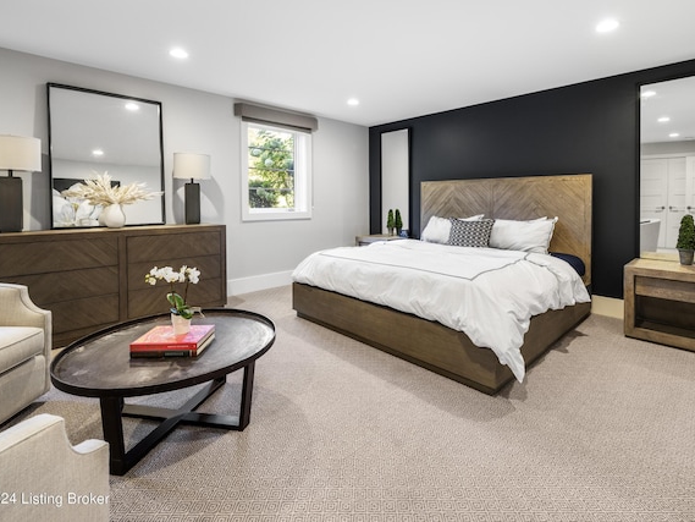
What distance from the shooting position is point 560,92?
426 cm

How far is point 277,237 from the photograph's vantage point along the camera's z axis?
18.1ft

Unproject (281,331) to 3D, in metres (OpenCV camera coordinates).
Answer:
(-0.60, 0.65, 3.66)

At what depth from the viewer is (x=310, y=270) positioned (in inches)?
151

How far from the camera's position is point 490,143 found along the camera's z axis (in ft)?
16.1

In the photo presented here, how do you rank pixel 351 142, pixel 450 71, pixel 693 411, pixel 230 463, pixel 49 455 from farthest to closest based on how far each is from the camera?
pixel 351 142 → pixel 450 71 → pixel 693 411 → pixel 230 463 → pixel 49 455

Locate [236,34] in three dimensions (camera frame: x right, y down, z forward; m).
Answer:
(-0.84, -1.72, 3.07)

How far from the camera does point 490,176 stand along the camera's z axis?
4.95 meters

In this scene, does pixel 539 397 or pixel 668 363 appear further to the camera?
pixel 668 363

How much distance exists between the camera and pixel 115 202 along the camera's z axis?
3.76 meters

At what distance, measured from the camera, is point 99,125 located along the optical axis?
12.8 ft

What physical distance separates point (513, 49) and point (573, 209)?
180cm

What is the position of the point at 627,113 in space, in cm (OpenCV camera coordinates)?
(275, -145, 380)

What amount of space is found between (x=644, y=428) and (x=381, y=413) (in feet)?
4.49

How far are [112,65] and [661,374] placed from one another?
5.18m

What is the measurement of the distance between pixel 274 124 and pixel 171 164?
1.48m

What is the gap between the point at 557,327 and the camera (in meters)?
3.21

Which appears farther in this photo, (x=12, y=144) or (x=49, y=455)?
(x=12, y=144)

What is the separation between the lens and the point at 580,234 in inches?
160

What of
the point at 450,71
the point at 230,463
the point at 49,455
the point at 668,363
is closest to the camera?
the point at 49,455

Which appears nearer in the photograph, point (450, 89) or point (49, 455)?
point (49, 455)

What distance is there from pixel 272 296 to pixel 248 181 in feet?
5.06

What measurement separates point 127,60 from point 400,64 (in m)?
2.46
